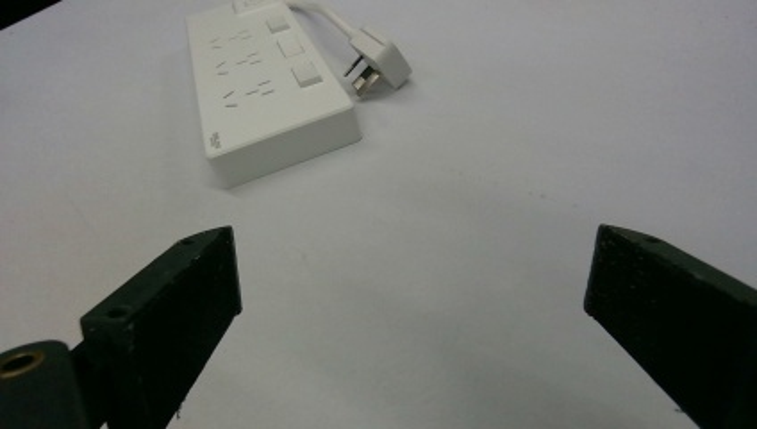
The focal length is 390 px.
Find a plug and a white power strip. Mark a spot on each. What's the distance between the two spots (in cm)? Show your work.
Plug: pixel (388, 67), depth: about 24.4 cm
White power strip: pixel (277, 109), depth: about 22.4 cm
Difference in the image plane: about 7.2 cm
Depth difference = 24.4 - 22.4 = 2.0 cm
Distance = sqrt(difference in the image plane^2 + depth difference^2) = sqrt(7.2^2 + 2.0^2) = 7.5 cm
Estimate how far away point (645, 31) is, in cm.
27.1
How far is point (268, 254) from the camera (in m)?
0.19
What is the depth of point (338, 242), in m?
0.19
